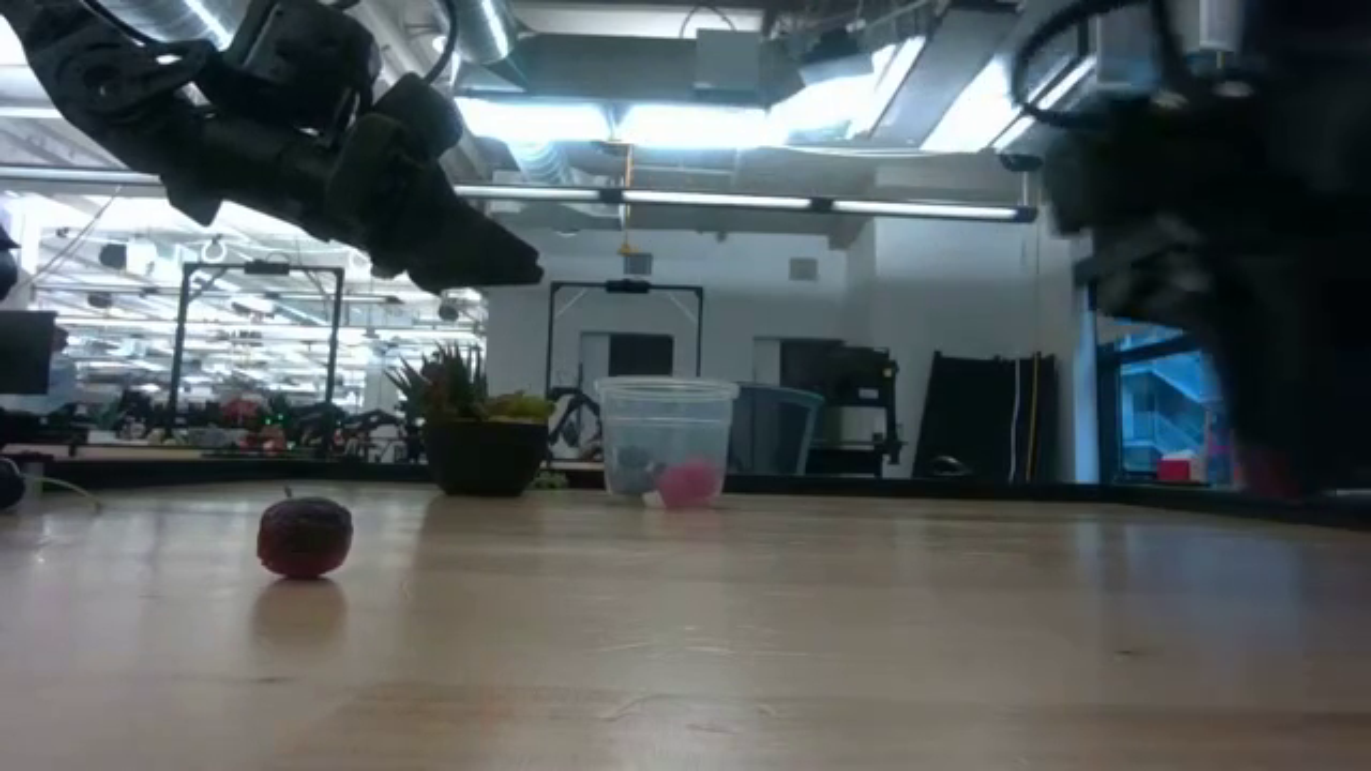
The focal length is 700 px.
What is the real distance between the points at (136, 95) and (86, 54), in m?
0.031
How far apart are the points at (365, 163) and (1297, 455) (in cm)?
39.5
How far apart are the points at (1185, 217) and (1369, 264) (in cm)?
7.2
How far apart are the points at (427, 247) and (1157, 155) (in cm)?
34.8
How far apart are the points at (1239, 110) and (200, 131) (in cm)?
49.1
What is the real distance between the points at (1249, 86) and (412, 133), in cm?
35.2
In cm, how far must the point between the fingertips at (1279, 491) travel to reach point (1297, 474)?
1.5
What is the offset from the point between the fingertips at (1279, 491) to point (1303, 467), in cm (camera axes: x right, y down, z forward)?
-0.3, -0.9, -1.3
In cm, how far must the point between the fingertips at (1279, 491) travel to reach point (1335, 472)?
1.7
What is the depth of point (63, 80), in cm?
38.3
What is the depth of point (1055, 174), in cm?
25.6
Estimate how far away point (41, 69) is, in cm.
38.1
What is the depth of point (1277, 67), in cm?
21.8
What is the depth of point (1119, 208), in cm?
25.2
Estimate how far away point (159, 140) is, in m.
0.407
